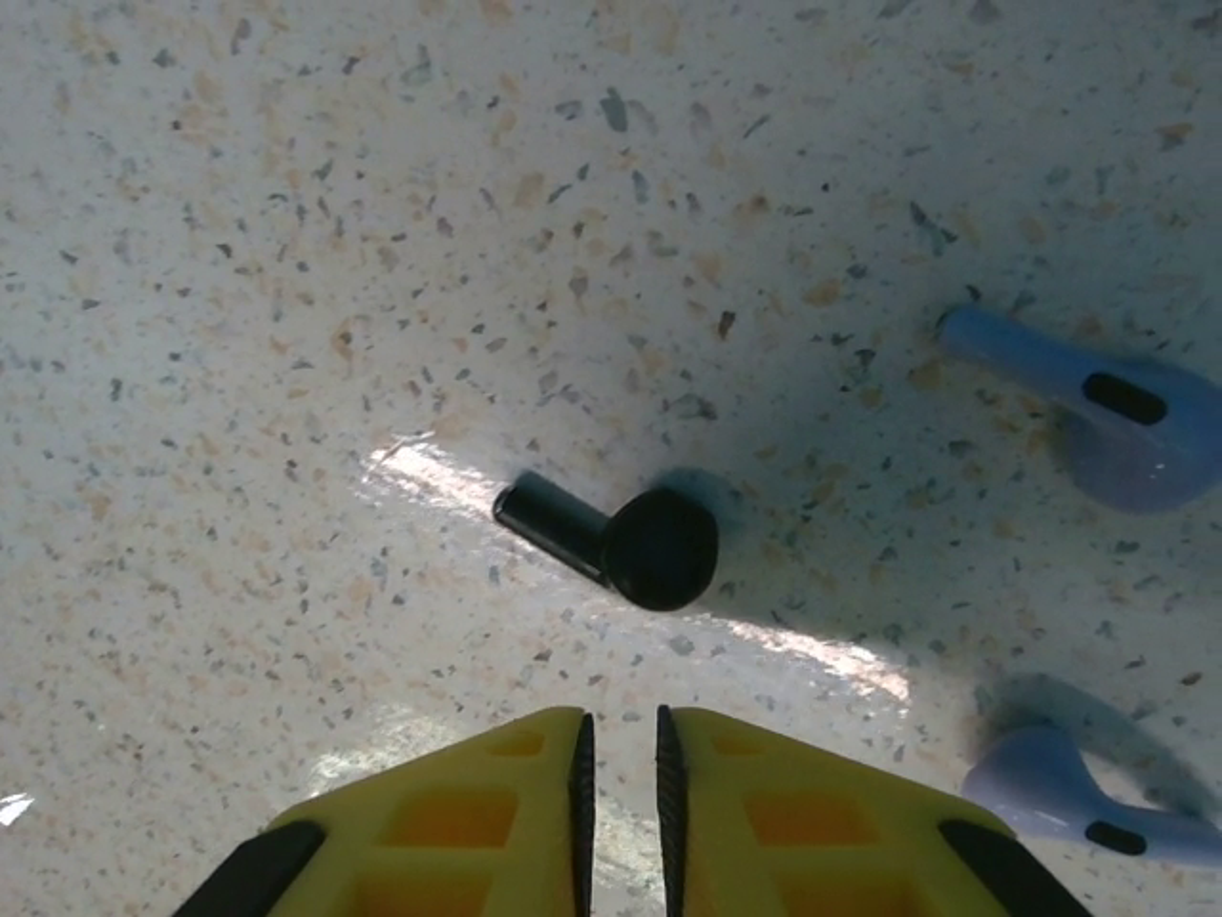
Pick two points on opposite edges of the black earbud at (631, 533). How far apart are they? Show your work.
Physical size ≈ 3.1 cm
Edges: (526, 474), (712, 579)
Size in pixels = √((712 - 526)² + (579 - 474)²) = 214 px
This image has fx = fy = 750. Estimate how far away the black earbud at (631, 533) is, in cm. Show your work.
Distance from the camera = focal length · physical size / size in pixels = 750 · 3.1 / 214 = 10.9 cm
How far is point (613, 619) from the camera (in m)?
0.114
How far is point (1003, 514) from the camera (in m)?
0.094
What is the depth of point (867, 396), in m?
0.094
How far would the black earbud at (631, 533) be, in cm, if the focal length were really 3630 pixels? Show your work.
Distance from the camera = focal length · physical size / size in pixels = 3630 · 3.1 / 214 = 52.6 cm
